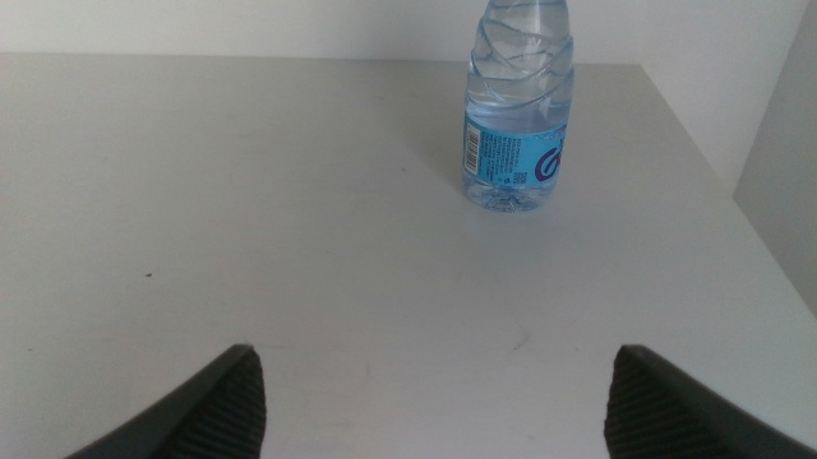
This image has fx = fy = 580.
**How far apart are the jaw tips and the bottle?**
About 9.9 inches

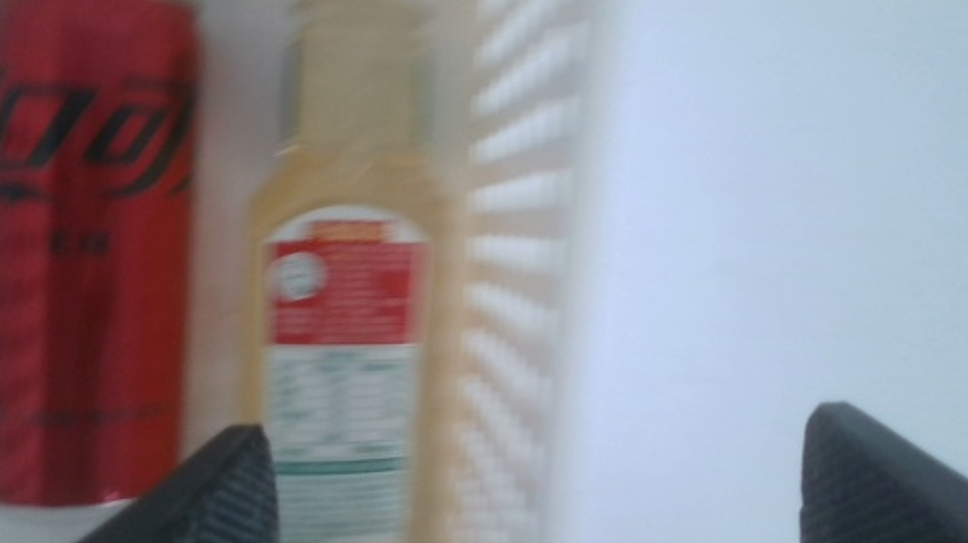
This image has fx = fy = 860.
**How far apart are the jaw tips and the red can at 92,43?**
About 7.0 inches

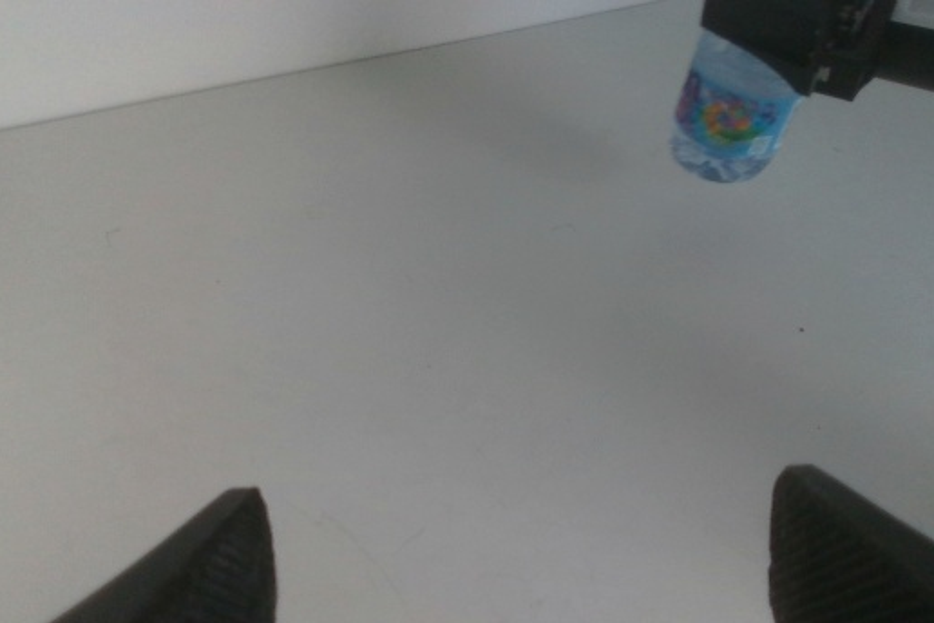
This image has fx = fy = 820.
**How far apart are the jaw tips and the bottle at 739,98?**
About 14.0 inches

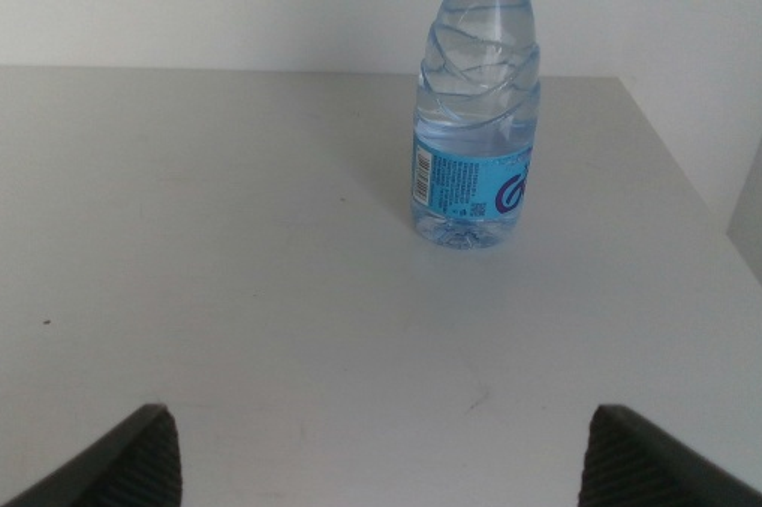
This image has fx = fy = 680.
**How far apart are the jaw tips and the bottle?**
About 9.9 inches

